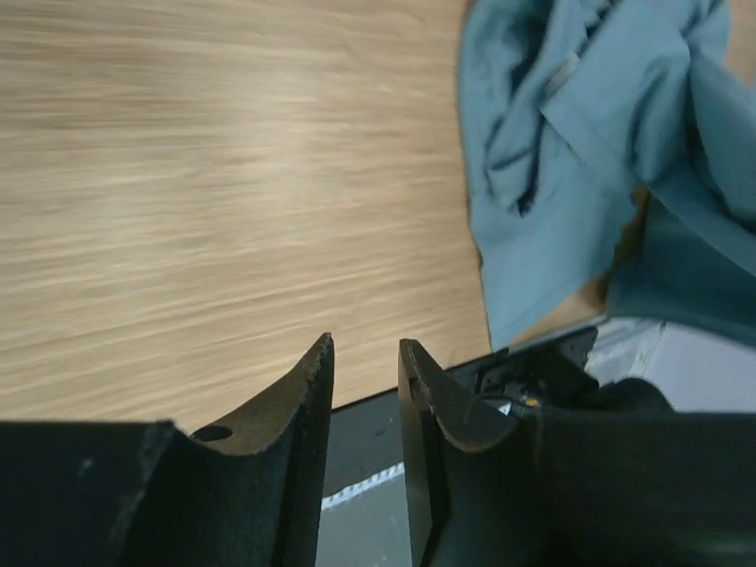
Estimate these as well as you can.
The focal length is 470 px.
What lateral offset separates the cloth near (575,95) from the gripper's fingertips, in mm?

Right by 154 mm.

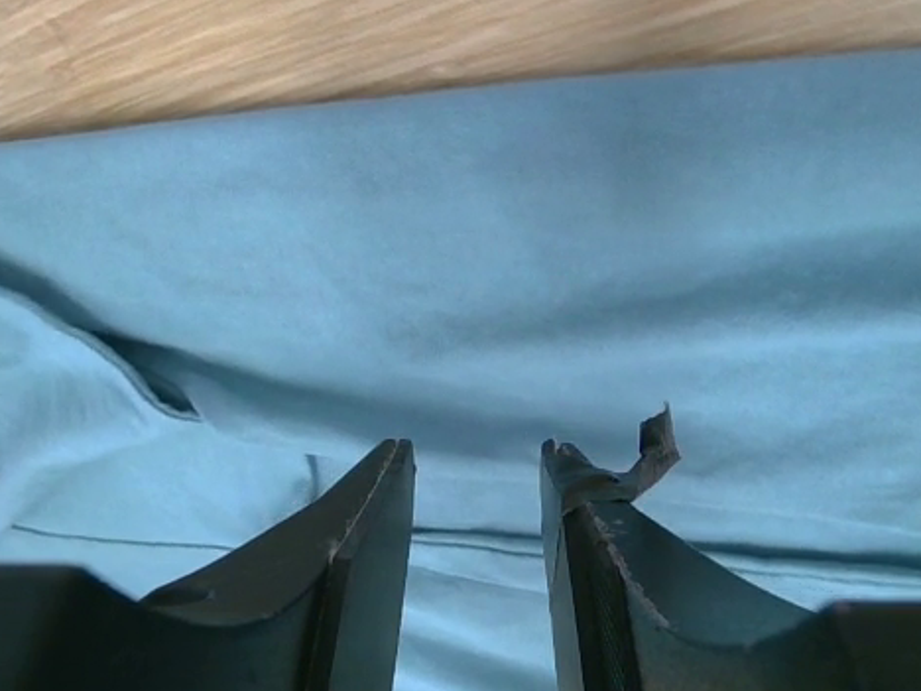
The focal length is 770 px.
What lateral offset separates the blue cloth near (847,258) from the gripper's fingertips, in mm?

Right by 84 mm.

